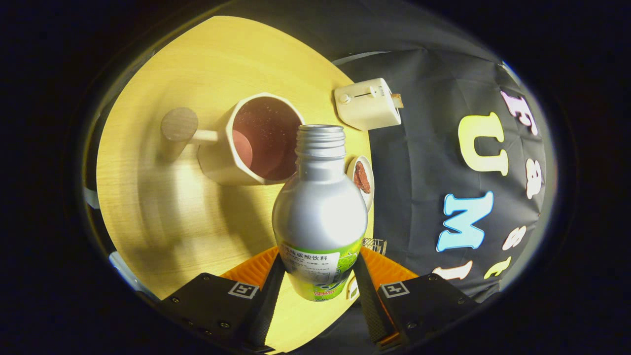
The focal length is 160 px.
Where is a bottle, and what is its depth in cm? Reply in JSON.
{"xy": [319, 217], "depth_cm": 7.9}
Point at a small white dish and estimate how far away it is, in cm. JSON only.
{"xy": [368, 196], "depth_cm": 55.5}
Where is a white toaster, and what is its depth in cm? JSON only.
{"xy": [367, 103], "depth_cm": 39.6}
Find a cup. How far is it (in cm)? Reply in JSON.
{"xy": [256, 140], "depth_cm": 20.6}
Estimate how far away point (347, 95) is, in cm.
41.4
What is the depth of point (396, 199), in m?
0.688
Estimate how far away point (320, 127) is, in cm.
7.7
